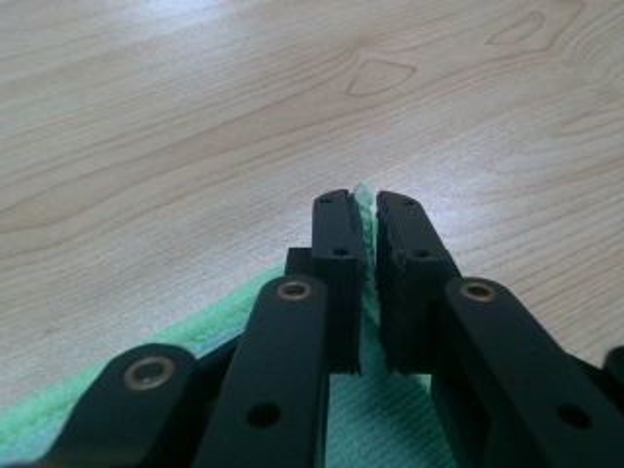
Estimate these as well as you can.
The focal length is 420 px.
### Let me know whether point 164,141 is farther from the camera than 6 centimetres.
Yes

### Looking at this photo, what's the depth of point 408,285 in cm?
8.0 centimetres

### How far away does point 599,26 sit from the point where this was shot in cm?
18.3 centimetres

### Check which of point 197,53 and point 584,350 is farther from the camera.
Point 197,53

